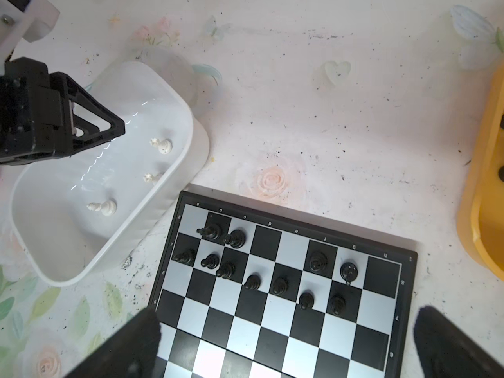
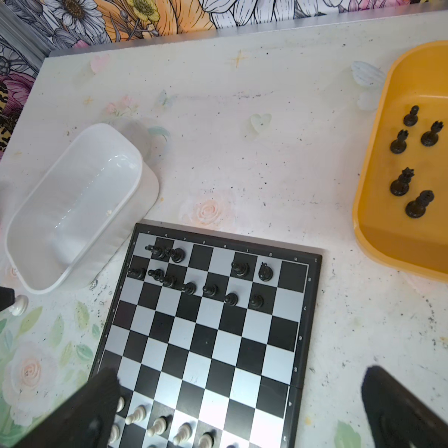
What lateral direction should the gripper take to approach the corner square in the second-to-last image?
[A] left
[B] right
B
